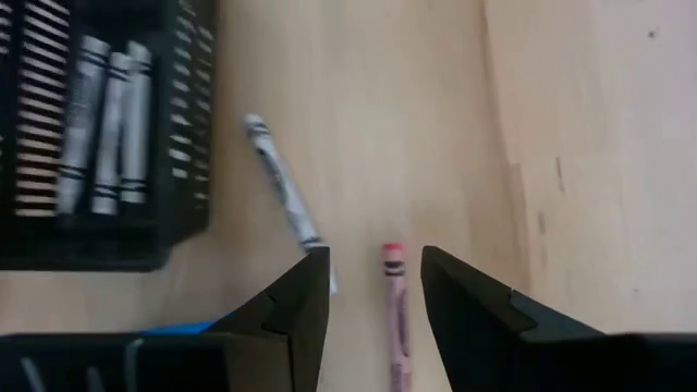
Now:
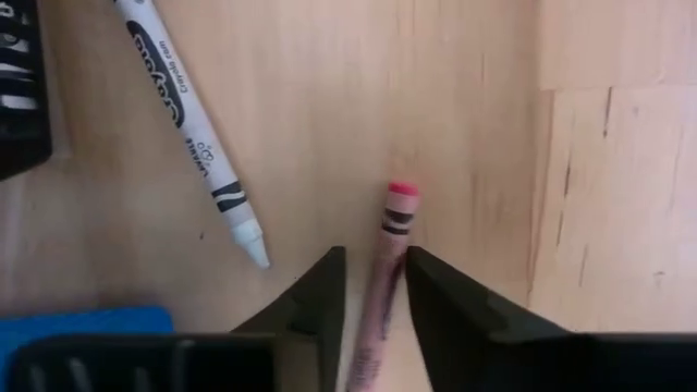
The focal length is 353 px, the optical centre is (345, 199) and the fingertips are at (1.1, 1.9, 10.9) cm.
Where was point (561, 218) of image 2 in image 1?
[543, 251]
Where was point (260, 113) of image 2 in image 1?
[331, 194]
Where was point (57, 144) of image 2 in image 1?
[211, 221]
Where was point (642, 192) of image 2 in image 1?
[602, 228]
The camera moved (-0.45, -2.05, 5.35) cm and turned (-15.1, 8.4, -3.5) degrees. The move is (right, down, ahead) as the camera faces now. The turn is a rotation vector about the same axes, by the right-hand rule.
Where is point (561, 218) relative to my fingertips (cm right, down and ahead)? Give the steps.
Same point in image 1: (543, 251)
Lens distortion: small
Without the rotation = (543, 251) rotated by (15.1, -8.4, 3.5) degrees = (478, 167)
Disparity in x = 478 - 561 = -83 px
Pixels from centre = 478 - 345 = 133 px
Depth = (focal length * move right - pixels from centre * move ahead) / disparity = (353 * (-0.45) - 133 * 5.35) / (-83) = (-158.85 - 711.55) / (-83) = -870.4 / (-83) = 10.5 cm
Right of the camera = (x - centre x) * depth / focal length = (561 - 345) * 10.5 / 353 = 6.4 cm
Down from the camera = (y - centre y) * depth / focal length = (218 - 199) * 10.5 / 353 = 0.6 cm
From the fingertips = (right, down, depth) - fingertips = (6.4, 0.6, 10.5) - (1.1, 1.9, 10.9) = (5.3, -1.3, -0.4) cm
Between the fingers? no
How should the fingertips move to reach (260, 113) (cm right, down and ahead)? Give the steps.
Same point in image 1: (331, 194)
Lens distortion: small
Without the rotation = (331, 194) rotated by (15.1, -8.4, 3.5) degrees = (280, 95)
Disparity in x = 280 - 260 = 20 px
Pixels from centre = 280 - 345 = -65 px
Depth = (focal length * move right - pixels from centre * move ahead) / disparity = (353 * (-0.45) - (-65) * 5.35) / 20 = (-158.85 - (-347.75)) / 20 = 188.9 / 20 = 9.4 cm
Right of the camera = (x - centre x) * depth / focal length = (260 - 345) * 9.4 / 353 = -2.3 cm
Down from the camera = (y - centre y) * depth / focal length = (113 - 199) * 9.4 / 353 = -2.3 cm
From the fingertips = (right, down, depth) - fingertips = (-2.3, -2.3, 9.4) - (1.1, 1.9, 10.9) = (-3.4, -4.2, -1.5) cm
Between the fingers? no
